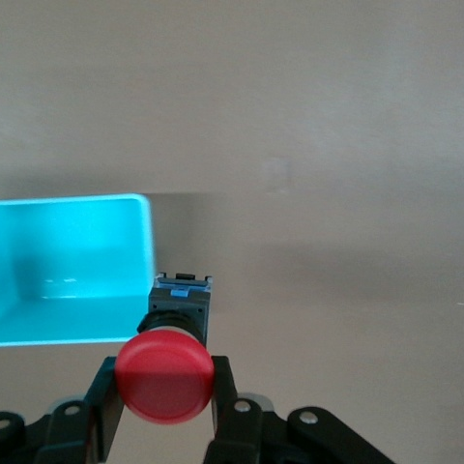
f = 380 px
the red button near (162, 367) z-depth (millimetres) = 139
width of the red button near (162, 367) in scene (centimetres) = 3.6
